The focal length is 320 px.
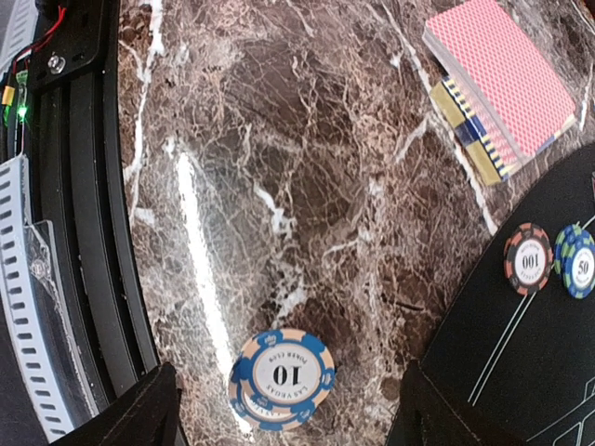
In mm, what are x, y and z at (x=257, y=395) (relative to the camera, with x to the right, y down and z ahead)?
(-13, 71, 119)

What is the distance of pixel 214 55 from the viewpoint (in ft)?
0.56

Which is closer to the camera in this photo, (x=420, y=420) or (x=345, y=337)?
(x=420, y=420)

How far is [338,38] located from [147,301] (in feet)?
0.62

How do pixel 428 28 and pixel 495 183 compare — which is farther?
pixel 495 183

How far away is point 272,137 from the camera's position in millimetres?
167

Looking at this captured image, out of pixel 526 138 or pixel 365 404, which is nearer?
pixel 526 138

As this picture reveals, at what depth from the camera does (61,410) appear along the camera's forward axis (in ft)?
0.52

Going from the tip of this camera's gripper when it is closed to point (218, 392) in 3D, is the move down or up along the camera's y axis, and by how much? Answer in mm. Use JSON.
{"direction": "down", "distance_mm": 44}

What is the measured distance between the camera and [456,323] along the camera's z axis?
157 millimetres

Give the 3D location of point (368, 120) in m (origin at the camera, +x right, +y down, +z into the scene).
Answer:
(0.044, -0.057, 0.166)

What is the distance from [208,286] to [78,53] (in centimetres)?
18.1

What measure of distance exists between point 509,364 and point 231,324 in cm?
17.4

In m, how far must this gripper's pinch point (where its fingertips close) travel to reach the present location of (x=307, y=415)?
0.04

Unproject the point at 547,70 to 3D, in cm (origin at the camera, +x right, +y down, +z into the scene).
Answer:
(15.1, -9.0, 12.9)

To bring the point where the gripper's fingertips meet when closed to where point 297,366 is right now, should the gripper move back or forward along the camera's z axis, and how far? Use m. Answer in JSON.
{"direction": "forward", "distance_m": 0.027}

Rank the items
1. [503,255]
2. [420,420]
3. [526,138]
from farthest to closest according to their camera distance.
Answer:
[503,255] > [526,138] > [420,420]

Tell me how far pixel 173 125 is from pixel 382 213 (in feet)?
0.41

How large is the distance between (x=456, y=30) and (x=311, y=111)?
0.09 meters

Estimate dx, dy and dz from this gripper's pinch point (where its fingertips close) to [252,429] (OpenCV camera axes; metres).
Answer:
(-0.022, 0.068, 0.065)

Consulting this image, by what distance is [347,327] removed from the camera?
0.16 m

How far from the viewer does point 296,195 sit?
165 mm

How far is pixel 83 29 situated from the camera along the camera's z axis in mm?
164

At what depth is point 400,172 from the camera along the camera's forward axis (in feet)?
0.54

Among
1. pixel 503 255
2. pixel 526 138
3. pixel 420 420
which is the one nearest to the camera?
pixel 420 420

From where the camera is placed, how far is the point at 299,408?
0.391 ft

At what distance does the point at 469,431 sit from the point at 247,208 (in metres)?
0.14
